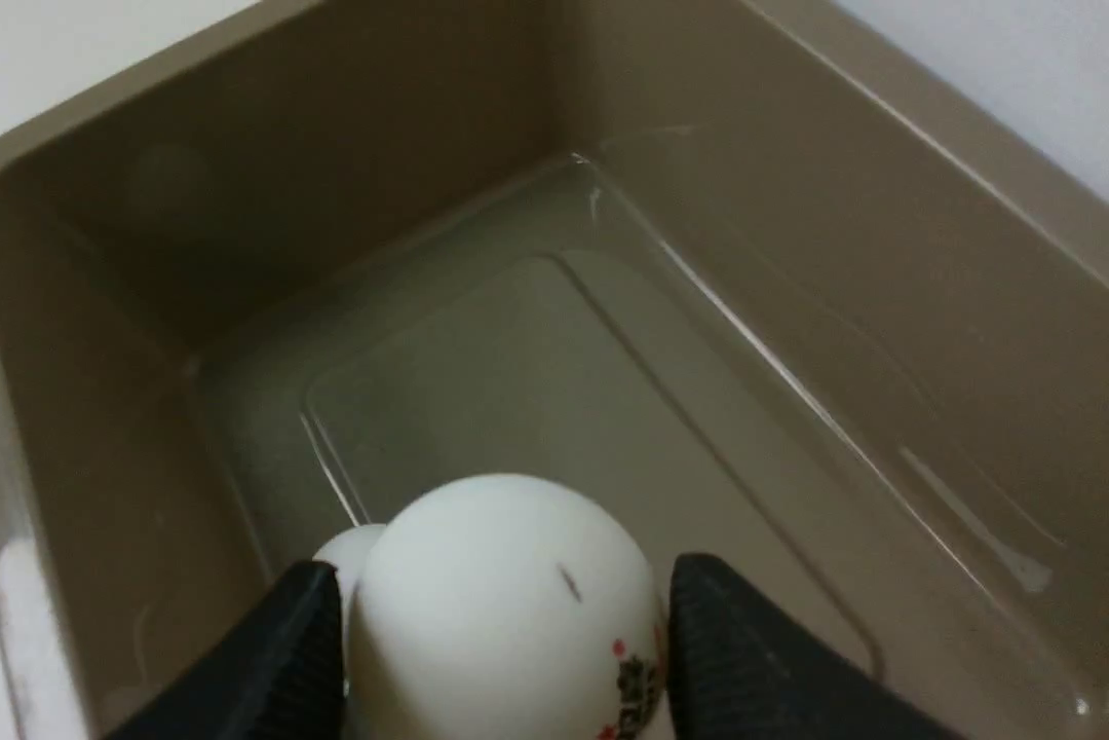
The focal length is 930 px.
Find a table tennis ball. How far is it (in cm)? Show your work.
Pixel: (508, 633)
Edge pixels: (352, 607), (661, 607)
Span in the image = 661 - 352 = 309 px
Actual span ≈ 3.7 cm
Distance from the camera = focal length · actual span / span in the image = 930 · 3.7 / 309 = 11.1 cm
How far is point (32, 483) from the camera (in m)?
0.197
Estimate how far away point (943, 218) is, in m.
0.209
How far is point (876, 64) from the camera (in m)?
0.215
